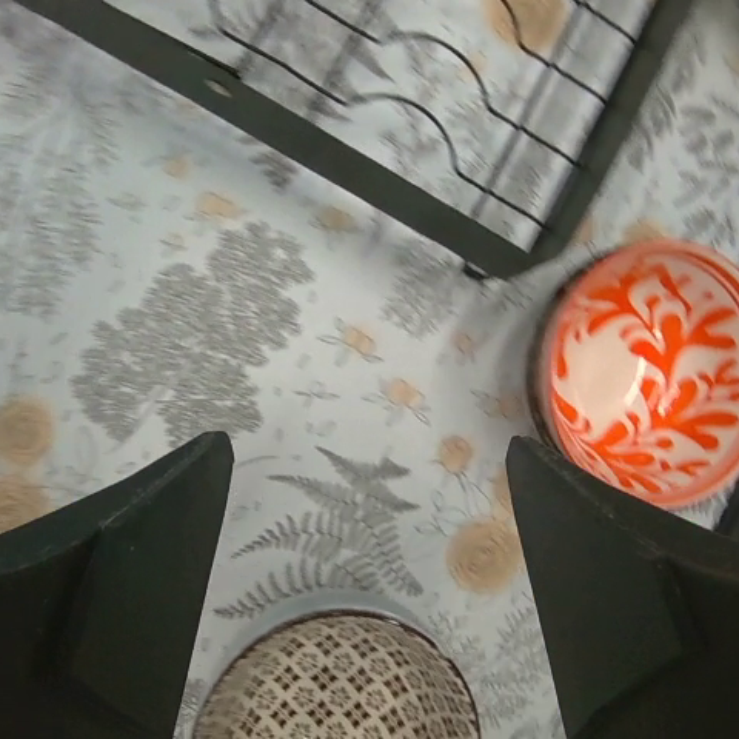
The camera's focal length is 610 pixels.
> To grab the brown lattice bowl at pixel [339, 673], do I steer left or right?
Left
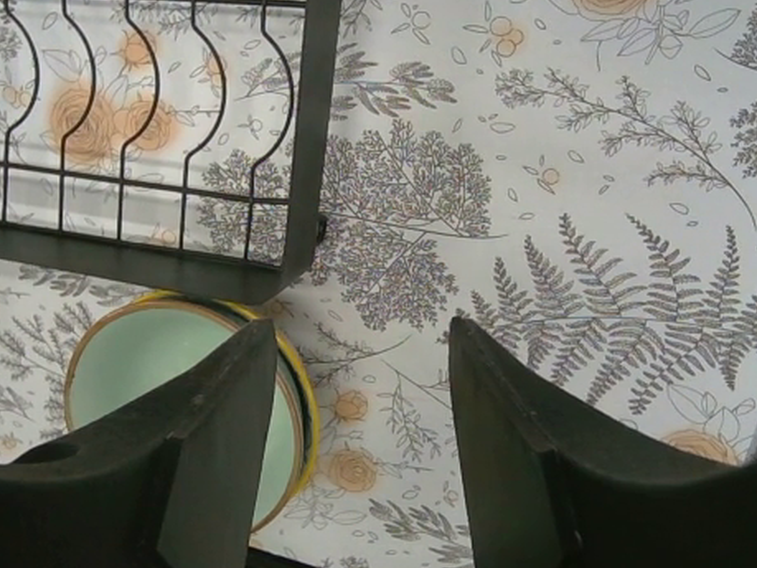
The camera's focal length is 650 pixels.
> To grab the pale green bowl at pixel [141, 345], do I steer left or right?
Left
